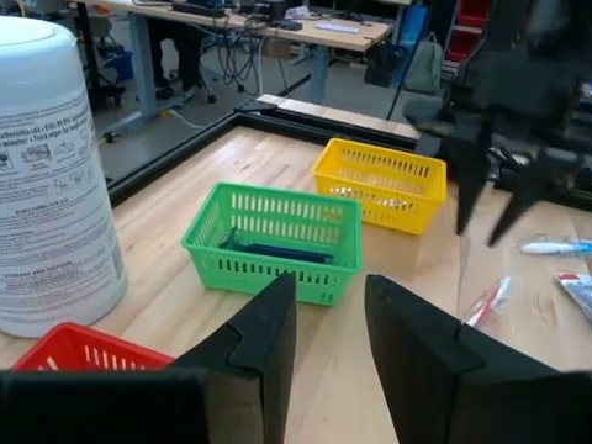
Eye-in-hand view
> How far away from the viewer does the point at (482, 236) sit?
47.9 centimeters.
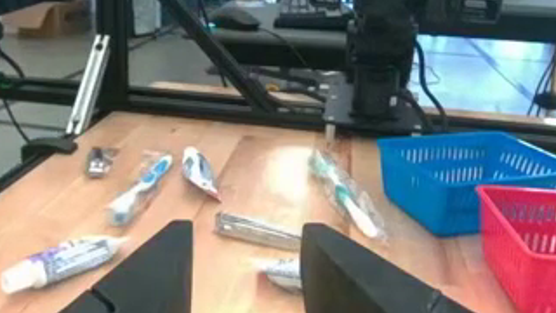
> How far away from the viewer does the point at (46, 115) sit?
82.4 centimeters.
